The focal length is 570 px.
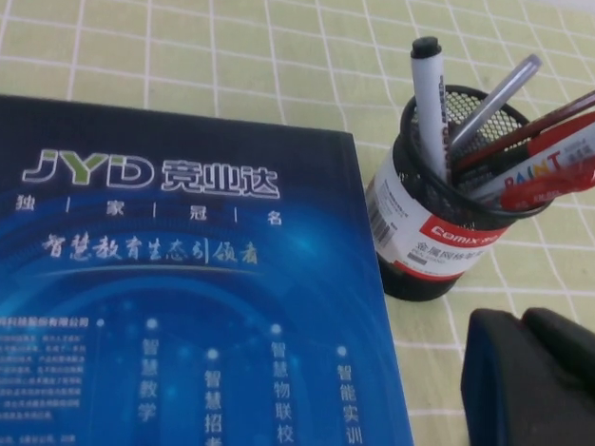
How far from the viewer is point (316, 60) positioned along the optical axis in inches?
18.62

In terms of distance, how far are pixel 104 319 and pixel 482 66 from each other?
0.429m

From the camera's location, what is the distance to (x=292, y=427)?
0.230 metres

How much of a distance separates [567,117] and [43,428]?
0.289 m

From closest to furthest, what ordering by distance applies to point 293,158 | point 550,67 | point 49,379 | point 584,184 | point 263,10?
point 49,379, point 584,184, point 293,158, point 263,10, point 550,67

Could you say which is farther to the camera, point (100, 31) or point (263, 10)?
point (263, 10)

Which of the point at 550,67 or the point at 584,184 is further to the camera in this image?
the point at 550,67

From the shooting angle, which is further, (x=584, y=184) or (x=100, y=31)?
(x=100, y=31)

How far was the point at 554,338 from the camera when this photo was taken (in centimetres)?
9.8

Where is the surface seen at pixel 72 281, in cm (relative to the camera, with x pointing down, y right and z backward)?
(2.4, -9.4, -24.3)

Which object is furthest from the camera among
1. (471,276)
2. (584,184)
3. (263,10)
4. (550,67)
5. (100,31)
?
(550,67)

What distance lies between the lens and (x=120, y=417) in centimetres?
21.6

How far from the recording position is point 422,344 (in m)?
0.344

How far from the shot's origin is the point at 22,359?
21.9cm

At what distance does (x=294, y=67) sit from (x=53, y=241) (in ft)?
0.876

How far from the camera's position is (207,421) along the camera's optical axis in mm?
223

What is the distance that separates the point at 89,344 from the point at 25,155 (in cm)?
10.3

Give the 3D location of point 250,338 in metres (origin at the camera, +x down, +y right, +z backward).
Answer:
(0.050, -0.020, -0.248)

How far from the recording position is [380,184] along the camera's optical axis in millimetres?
329

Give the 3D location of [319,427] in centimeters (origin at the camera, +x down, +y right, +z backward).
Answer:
(8.3, 0.9, -23.2)

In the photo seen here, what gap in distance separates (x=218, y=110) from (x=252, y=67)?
5.8 cm

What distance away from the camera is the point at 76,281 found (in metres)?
0.243

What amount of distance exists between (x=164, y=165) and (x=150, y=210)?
29 mm
